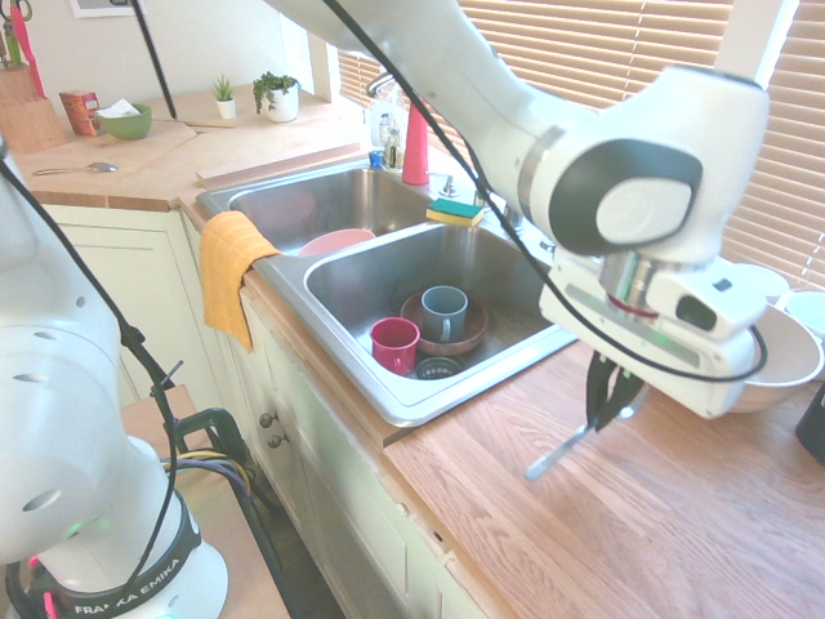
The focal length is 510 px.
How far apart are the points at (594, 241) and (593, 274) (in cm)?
13.9
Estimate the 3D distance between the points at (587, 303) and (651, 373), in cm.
8.6
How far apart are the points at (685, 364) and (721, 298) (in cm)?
6.4
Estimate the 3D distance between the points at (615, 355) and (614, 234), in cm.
17.4
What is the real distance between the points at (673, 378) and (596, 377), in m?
0.089
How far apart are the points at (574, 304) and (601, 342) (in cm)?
4.5
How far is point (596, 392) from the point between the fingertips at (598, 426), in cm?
4.9
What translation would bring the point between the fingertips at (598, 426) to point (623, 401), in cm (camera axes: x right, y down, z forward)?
1.0, -3.4, -4.0
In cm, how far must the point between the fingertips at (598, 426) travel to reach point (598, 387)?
5.6
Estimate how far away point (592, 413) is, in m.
0.534
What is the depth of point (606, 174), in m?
0.322
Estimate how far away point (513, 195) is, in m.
0.395
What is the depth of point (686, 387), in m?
0.427
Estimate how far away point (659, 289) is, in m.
0.402
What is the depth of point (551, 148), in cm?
34.9
